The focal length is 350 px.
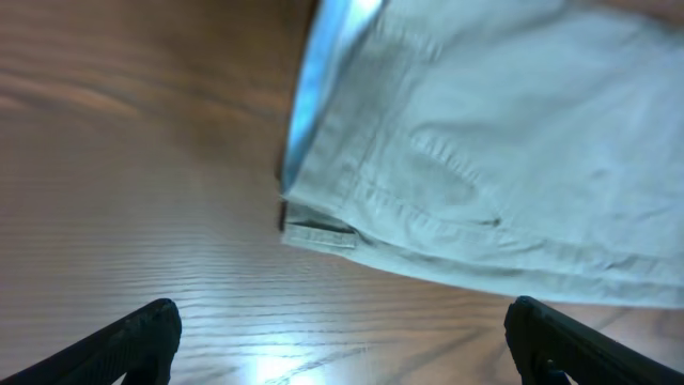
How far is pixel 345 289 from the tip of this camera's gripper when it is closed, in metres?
0.19

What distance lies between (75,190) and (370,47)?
226 millimetres

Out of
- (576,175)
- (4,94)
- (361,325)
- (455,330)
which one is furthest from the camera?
(576,175)

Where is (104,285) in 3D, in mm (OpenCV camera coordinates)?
(-159, 60, 226)

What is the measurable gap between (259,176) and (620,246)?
380mm

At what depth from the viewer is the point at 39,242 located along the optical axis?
0.21 meters

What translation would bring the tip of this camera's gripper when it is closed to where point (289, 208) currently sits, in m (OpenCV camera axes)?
(-0.041, -0.023, 0.164)

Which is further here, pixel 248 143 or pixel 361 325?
pixel 361 325

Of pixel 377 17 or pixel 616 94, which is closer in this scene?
pixel 377 17

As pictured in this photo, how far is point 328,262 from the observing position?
0.27 m

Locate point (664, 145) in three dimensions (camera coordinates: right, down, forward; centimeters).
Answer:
(34.9, -5.2, 37.6)

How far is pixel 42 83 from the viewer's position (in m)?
0.21

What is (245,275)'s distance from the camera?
0.25m

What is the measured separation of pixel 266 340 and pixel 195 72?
0.20 meters

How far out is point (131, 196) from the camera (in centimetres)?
22.7

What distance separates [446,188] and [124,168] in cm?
24.2

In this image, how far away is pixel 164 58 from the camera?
0.23 metres

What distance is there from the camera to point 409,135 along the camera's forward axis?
283mm

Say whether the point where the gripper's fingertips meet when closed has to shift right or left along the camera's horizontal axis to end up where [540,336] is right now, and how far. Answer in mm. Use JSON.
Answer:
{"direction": "right", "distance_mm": 46}

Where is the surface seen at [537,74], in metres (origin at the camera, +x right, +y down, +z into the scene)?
(0.175, -0.109, 0.315)

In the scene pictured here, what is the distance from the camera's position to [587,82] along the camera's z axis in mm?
337

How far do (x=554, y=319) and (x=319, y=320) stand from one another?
21.7 centimetres

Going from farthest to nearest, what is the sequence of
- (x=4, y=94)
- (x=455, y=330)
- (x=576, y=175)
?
(x=576, y=175), (x=455, y=330), (x=4, y=94)

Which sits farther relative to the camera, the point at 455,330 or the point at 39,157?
the point at 455,330

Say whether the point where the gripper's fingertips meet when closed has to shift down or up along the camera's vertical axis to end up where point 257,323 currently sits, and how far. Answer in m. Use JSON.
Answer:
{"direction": "down", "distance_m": 0.063}

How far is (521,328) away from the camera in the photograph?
88 mm

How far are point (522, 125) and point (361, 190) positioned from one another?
0.17 meters
